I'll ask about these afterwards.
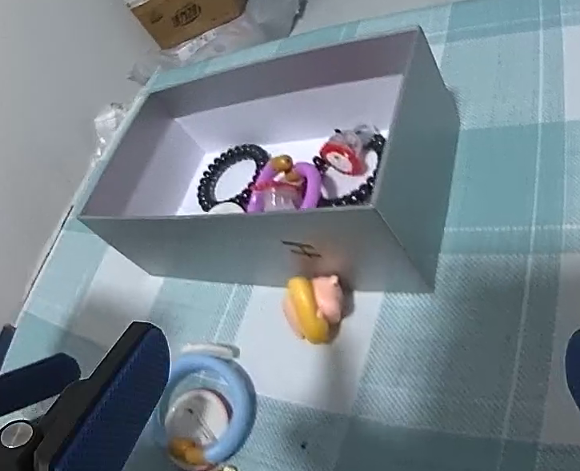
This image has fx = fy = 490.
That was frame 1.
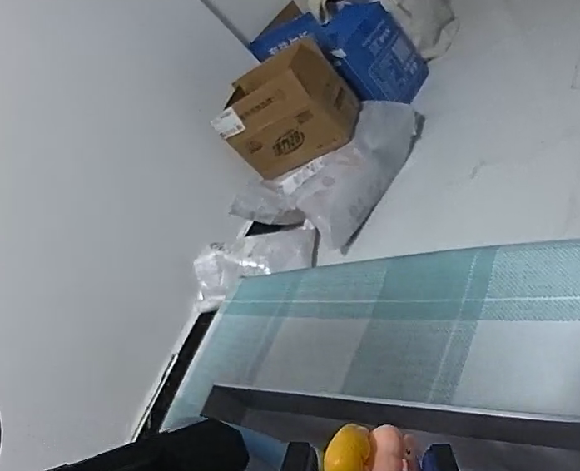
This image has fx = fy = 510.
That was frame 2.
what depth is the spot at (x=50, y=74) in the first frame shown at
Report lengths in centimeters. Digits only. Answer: 105.8
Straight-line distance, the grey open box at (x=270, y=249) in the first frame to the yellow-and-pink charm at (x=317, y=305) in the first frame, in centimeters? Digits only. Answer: 3.0
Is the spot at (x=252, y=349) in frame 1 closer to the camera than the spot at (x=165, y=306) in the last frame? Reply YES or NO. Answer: YES
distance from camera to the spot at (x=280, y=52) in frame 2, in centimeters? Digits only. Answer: 118.0
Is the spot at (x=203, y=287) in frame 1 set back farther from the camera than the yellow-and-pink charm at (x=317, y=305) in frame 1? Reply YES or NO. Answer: YES
